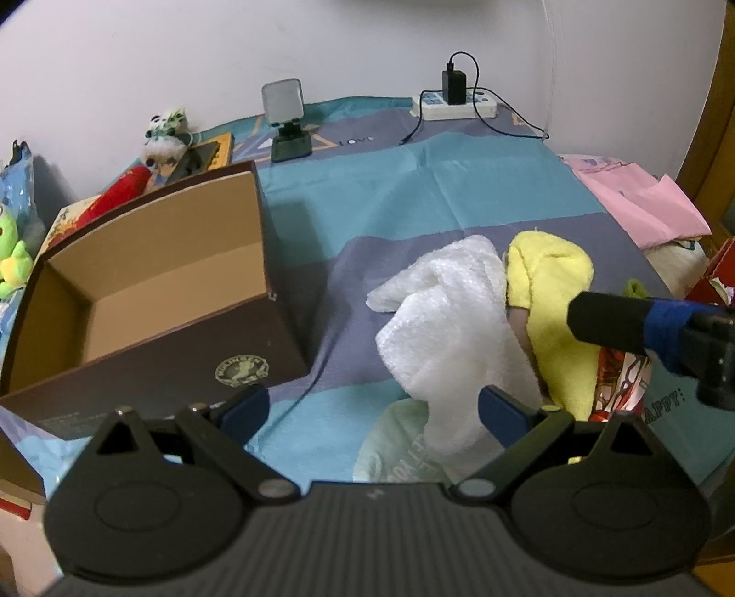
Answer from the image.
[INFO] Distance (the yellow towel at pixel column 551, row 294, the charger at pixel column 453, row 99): 51 cm
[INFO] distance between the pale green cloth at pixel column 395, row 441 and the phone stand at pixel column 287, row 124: 55 cm
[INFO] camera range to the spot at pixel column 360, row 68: 54 cm
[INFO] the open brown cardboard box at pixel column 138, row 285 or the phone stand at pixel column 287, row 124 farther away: The phone stand
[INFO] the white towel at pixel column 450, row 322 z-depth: 19 cm
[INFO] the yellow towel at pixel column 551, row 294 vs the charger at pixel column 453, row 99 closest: The yellow towel
